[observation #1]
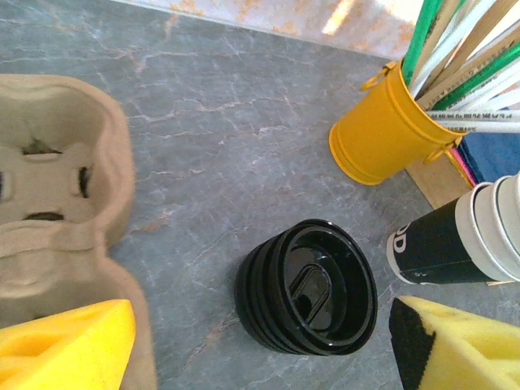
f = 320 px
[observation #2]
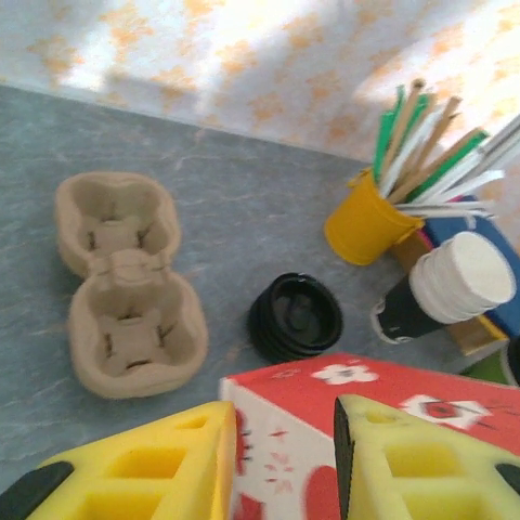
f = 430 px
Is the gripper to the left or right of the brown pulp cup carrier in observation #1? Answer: right
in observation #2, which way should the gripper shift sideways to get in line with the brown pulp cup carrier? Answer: left
